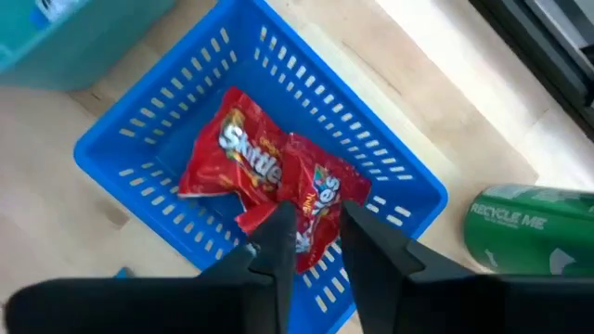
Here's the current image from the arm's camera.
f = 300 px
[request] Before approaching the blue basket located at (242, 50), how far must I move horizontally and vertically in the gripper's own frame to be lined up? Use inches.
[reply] left by 1.7 in and up by 2.2 in
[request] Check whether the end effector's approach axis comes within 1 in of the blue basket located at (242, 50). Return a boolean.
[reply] false
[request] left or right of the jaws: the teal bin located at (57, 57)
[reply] left
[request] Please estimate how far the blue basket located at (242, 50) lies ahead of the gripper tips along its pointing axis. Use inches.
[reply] 3.9 in
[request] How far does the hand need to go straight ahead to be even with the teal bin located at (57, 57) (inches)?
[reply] 1.4 in
